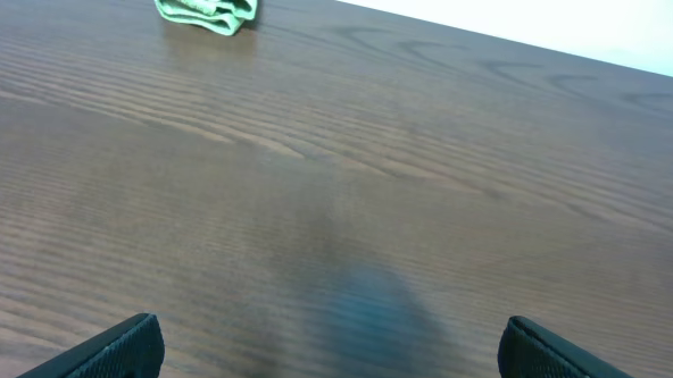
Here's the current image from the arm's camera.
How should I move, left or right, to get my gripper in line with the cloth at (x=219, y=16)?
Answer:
left
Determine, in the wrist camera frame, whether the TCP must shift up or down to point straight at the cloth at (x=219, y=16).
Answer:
up
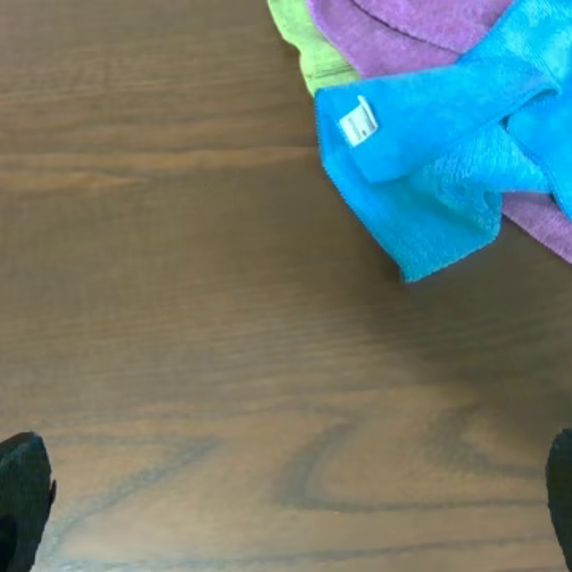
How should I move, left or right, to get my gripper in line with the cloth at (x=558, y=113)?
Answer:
right
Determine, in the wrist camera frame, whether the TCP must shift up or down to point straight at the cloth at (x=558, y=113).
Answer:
up
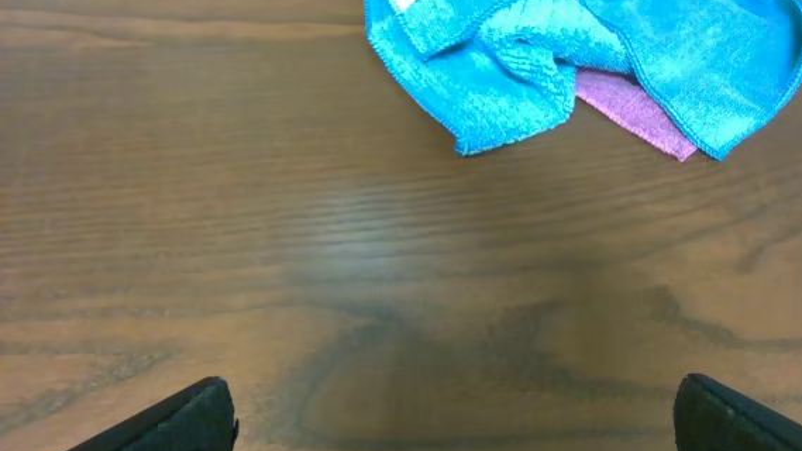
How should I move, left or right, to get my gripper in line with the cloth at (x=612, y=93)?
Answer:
right
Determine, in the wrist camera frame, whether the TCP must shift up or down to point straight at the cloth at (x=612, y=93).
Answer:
up
